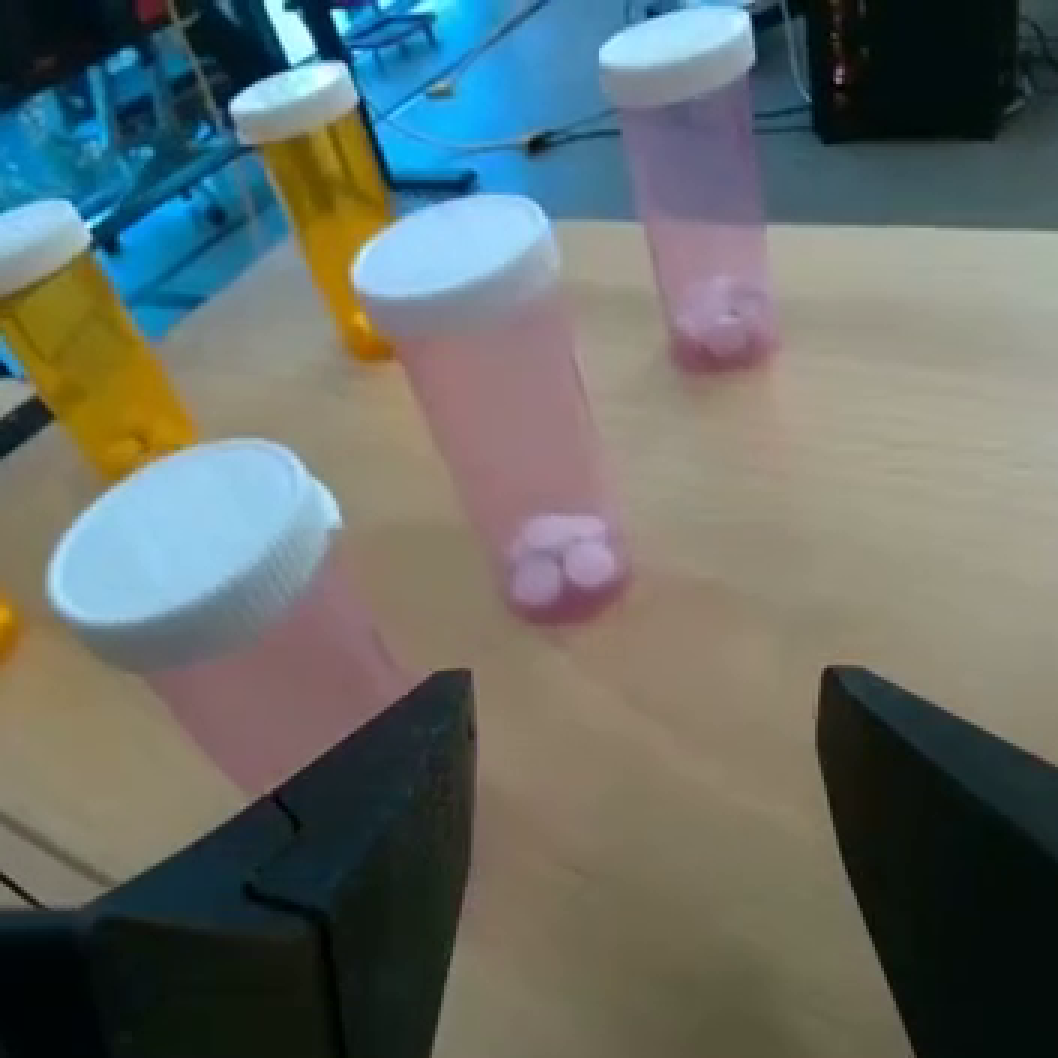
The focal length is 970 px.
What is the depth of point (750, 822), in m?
0.12
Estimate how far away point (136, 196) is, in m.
3.12
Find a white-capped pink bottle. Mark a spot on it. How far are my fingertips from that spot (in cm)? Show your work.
Where the fingertips would meet: at (665, 706), depth ≈ 10.9 cm
White-capped pink bottle: at (675, 61), depth ≈ 15.6 cm
Ahead = object depth - fingertip depth = 15.6 - 10.9 = 4.7 cm
Right of the fingertips ≈ 0.6 cm
Down from the fingertips ≈ -9.6 cm
Total distance = √(ahead² + right² + down²) = √(4.7² + 0.6² + (-9.6)²) = 10.7 cm
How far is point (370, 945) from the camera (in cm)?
6.7
